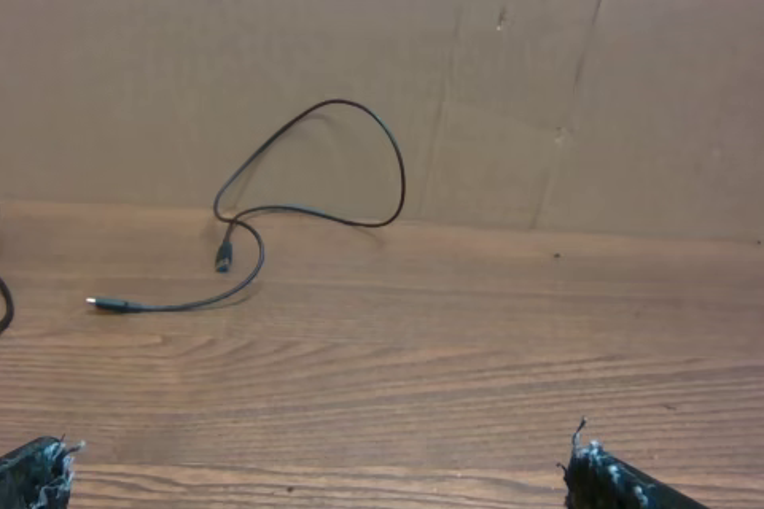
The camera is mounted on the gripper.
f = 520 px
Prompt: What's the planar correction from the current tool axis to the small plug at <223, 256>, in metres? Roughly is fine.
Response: 0.10m to the left / 0.12m down

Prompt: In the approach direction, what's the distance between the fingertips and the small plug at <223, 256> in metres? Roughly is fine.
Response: 0.39m

